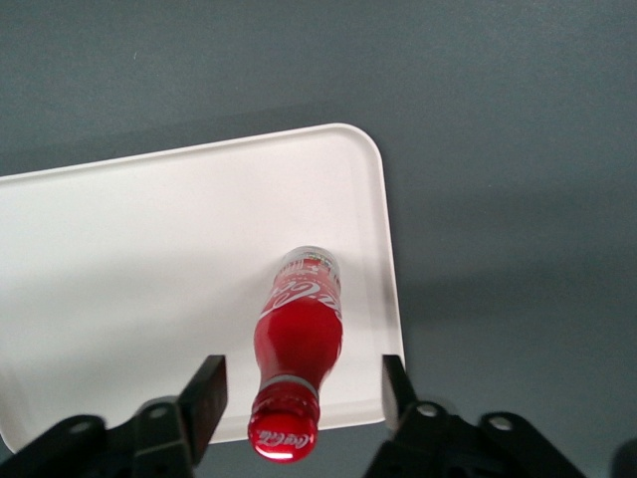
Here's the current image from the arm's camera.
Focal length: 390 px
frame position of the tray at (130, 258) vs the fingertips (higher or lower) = higher
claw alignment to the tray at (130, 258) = left: 154 mm, then up: 15 mm
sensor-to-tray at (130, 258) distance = 323 mm
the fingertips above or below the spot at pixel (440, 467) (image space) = above
